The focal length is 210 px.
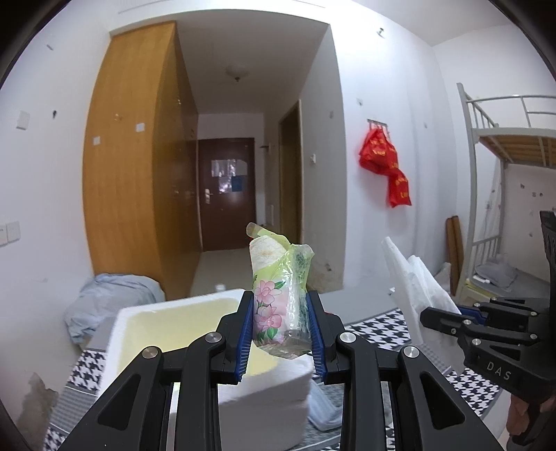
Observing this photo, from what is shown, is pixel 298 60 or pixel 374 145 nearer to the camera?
pixel 374 145

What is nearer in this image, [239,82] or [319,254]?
[319,254]

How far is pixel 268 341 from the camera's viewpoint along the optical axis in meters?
0.09

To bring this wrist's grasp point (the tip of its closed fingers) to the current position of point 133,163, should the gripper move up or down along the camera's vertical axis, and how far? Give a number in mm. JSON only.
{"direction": "up", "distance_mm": 528}

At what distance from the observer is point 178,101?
5.242 feet

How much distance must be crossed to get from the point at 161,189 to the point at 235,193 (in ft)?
7.95

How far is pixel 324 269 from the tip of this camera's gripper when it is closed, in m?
1.75

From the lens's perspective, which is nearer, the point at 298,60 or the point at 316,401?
the point at 316,401

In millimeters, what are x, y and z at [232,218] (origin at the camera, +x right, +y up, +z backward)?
(-851, 410, -3803)

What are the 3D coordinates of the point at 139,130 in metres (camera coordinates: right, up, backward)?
(-0.899, 0.715, -1.021)

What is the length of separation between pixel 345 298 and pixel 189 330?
0.44m

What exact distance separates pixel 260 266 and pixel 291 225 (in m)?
2.79

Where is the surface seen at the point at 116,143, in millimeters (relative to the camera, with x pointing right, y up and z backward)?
(-1071, 641, -987)

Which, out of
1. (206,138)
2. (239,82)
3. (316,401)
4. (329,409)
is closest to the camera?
(329,409)

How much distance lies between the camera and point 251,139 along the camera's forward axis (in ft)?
11.74

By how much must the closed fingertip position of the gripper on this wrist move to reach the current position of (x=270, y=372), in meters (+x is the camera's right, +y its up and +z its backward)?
(-0.007, -0.066, -0.012)

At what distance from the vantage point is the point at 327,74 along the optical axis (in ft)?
4.32

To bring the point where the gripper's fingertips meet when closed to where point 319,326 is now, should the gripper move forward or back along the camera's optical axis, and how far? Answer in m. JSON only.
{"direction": "back", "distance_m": 0.043}

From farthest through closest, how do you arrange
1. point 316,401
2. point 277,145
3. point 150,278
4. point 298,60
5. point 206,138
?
point 206,138 → point 277,145 → point 298,60 → point 150,278 → point 316,401

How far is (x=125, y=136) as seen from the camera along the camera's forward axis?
997 millimetres

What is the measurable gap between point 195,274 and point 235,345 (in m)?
2.88

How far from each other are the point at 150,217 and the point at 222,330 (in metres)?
1.36

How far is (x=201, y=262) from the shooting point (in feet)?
10.54

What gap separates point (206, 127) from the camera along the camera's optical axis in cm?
331.5

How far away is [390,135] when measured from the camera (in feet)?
4.50

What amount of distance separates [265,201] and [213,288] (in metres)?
1.99

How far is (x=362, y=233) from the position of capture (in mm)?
1472
